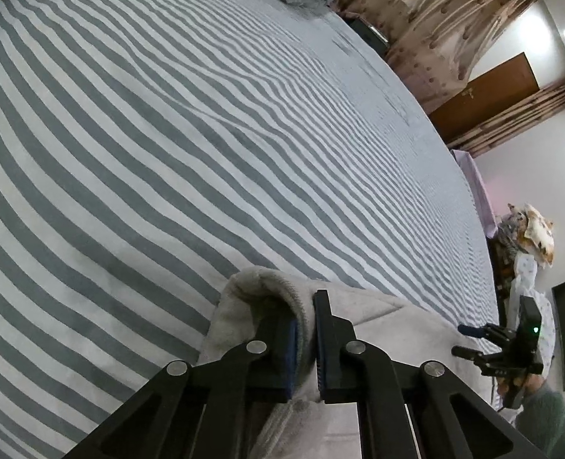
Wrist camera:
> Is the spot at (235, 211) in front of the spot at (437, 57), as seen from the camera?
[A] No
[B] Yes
B
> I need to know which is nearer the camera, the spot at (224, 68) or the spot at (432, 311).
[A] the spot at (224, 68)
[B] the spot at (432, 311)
A
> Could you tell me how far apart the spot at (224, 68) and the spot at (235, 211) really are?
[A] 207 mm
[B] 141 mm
B
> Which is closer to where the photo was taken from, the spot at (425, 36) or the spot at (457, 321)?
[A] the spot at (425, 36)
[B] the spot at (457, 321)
B
